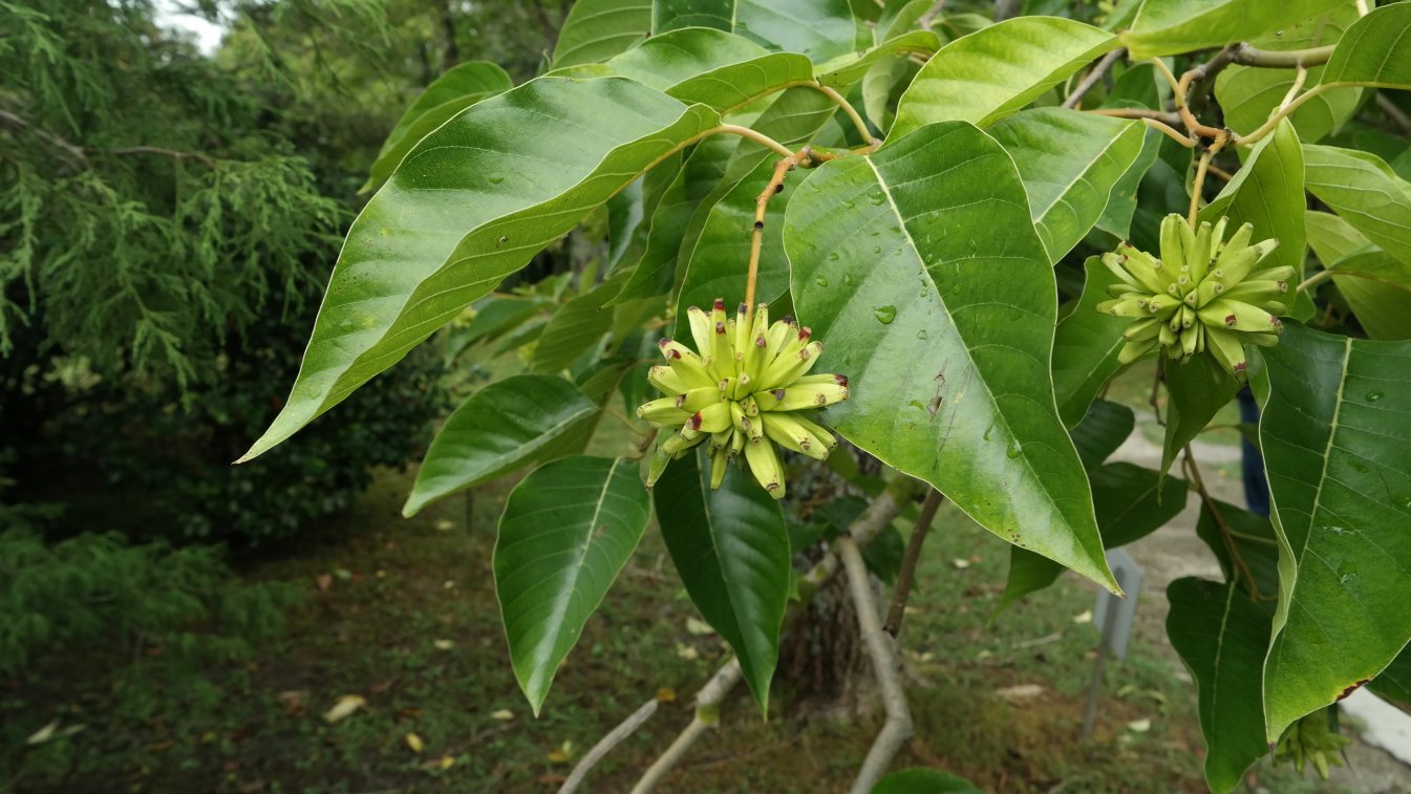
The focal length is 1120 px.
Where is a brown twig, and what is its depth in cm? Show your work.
Position in the image: (760, 216)
Edge pixels: (745, 305), (790, 154)
Size in pixels = sqrt((790 - 745)**2 + (305 - 154)**2) = 158 px
True size ~ 4.5 cm
Depth = focal length * true size / size in pixels = 1120 * 4.5 / 158 = 31.9 cm
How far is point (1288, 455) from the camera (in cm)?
31.6
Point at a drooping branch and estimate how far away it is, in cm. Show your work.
Position in the image: (911, 563)
Edge pixels: (888, 634), (935, 491)
Size in pixels = sqrt((935 - 888)**2 + (634 - 491)**2) = 151 px
True size ~ 6.7 cm
Depth = focal length * true size / size in pixels = 1120 * 6.7 / 151 = 49.7 cm
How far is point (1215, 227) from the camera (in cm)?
31.8
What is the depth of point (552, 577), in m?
0.414
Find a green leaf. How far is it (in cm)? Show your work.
Position in the image: (474, 221)
Edge pixels: (241, 458), (639, 86)
Size in pixels = sqrt((639 - 241)**2 + (458 - 86)**2) = 545 px
True size ~ 14.3 cm
Depth = focal length * true size / size in pixels = 1120 * 14.3 / 545 = 29.4 cm
